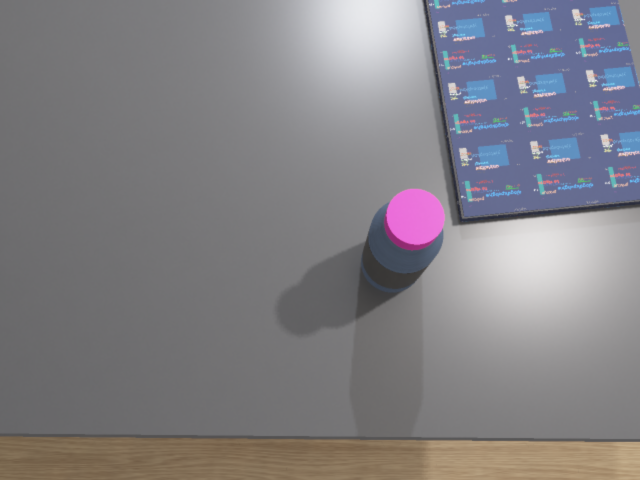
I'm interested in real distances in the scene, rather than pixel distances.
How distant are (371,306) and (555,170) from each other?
159 mm

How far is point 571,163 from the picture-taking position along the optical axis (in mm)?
444

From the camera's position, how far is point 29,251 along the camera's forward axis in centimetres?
44.0

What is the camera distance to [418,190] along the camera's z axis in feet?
1.098

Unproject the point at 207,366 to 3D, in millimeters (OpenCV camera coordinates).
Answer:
(-74, 83, 421)

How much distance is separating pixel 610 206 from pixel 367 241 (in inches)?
7.48

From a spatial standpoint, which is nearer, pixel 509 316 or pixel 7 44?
pixel 509 316

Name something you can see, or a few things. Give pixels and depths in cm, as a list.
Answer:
- bottle (403, 240): 32.8 cm

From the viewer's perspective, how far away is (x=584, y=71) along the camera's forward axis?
0.461 m

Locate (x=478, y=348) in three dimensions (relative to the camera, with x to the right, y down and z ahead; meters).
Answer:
(0.105, 0.072, 0.425)

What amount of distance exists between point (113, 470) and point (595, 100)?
0.916 metres

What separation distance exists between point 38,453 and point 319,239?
82.9 cm

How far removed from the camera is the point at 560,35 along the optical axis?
46.8cm

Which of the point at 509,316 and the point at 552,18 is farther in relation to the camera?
the point at 552,18

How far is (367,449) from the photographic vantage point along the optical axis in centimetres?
104.4

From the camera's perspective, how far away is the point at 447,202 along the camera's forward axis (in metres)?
0.450

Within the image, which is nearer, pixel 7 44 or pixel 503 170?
pixel 503 170

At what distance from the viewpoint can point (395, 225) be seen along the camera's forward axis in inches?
12.99
